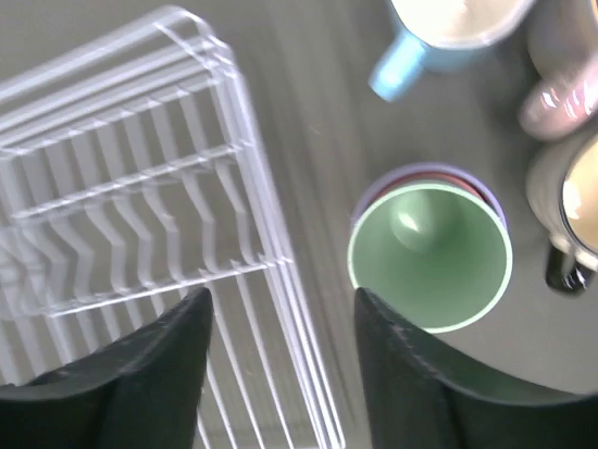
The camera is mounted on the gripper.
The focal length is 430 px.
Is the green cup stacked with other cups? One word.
Yes

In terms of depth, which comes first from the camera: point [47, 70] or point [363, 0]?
point [363, 0]

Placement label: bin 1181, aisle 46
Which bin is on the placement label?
The placement label says bin 1181.

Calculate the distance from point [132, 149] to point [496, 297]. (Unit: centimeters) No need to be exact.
35 cm

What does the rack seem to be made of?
The rack seems to be made of white-coated metal wire.

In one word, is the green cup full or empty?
Empty

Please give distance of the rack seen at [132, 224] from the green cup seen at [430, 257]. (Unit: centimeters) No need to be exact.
29 cm

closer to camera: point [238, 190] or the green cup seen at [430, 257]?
the green cup seen at [430, 257]

